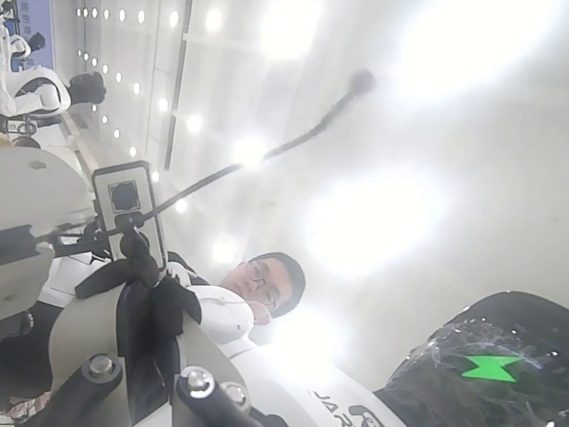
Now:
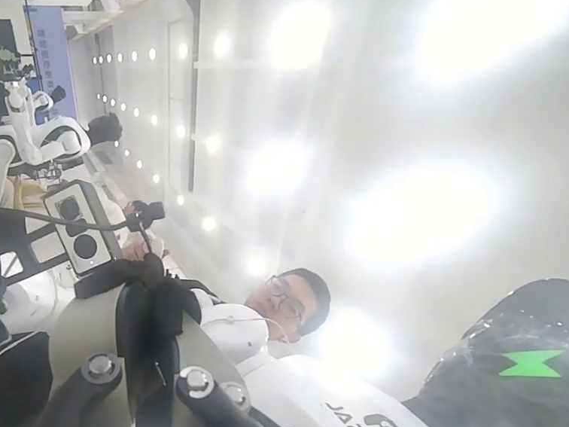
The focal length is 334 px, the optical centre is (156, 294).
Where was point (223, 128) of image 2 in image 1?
[205, 108]
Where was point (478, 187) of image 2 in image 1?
[432, 201]
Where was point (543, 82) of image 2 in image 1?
[502, 110]
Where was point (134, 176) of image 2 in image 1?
[109, 145]
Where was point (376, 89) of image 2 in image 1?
[357, 93]
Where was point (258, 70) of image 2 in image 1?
[247, 53]
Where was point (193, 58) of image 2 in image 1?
[183, 28]
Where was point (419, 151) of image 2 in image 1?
[386, 160]
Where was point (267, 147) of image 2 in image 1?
[247, 135]
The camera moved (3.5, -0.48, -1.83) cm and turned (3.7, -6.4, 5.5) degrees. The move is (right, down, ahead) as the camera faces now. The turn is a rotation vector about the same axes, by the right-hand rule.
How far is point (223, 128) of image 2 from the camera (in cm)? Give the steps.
Match in image 1: (205, 108)
Lens distortion: small
With the camera's turn undone = (205, 108) rotated by (-3.7, 6.4, -5.5) degrees = (225, 127)
Shift in x = 225 - 223 = 2 px, too small to triangulate
Depth by eye: about 511.5 cm
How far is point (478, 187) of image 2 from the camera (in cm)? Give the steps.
Match in image 1: (432, 201)
Lens distortion: small
With the camera's turn undone = (432, 201) rotated by (-3.7, 6.4, -5.5) degrees = (484, 185)
Shift in x = 484 - 478 = 6 px, too small to triangulate
Depth by eye: about 288.0 cm
